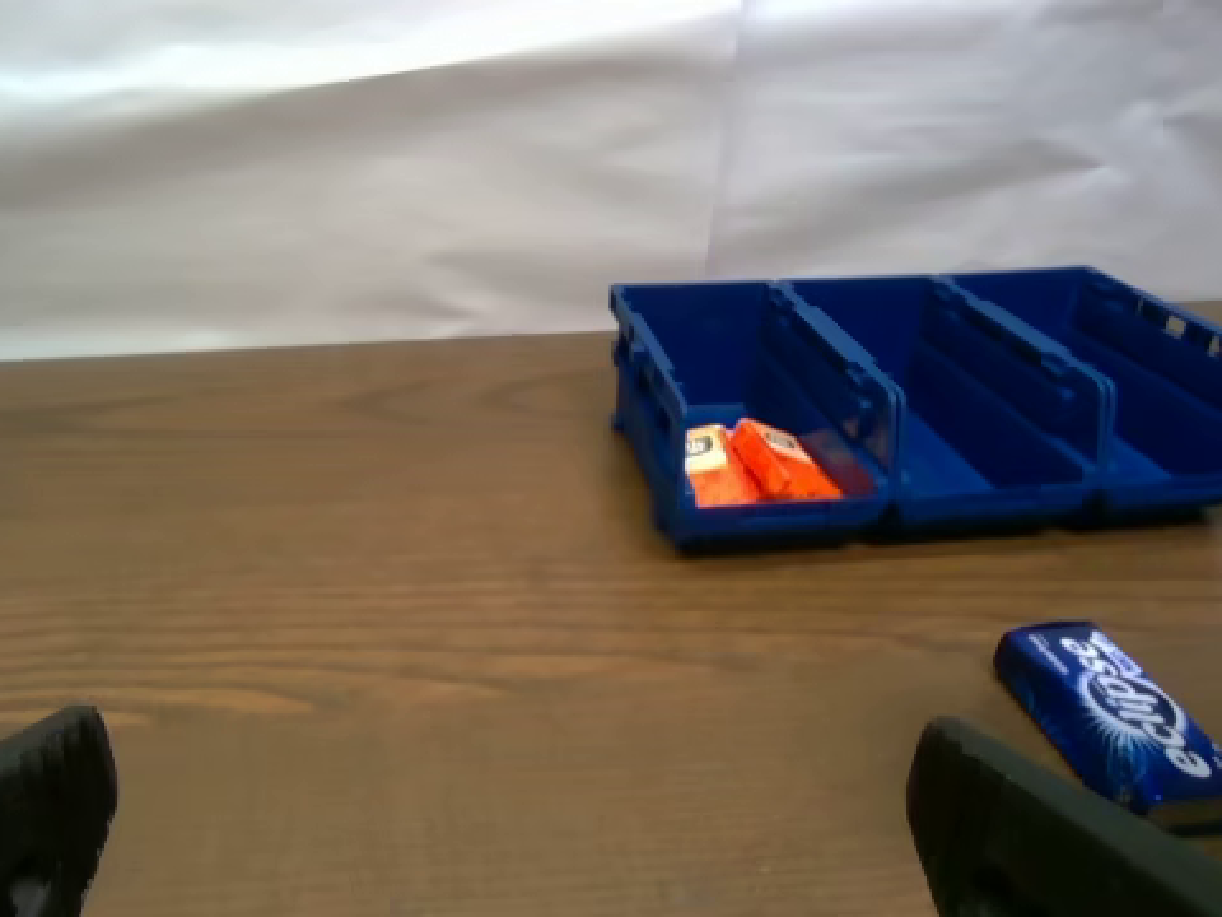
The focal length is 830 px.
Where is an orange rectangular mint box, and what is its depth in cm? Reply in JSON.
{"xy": [775, 457], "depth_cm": 39.1}
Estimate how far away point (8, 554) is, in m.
0.402
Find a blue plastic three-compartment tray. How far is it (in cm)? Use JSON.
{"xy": [1006, 396], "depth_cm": 41.8}
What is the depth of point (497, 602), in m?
0.370
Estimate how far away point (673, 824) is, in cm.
27.4
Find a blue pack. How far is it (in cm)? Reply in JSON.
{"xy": [1141, 755], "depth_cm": 26.3}
